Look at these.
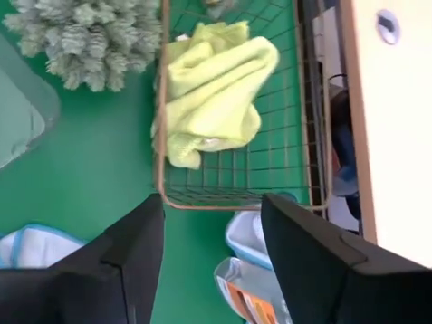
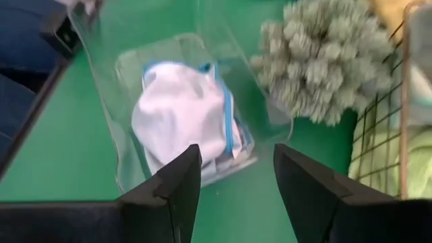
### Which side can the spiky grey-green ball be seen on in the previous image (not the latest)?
left

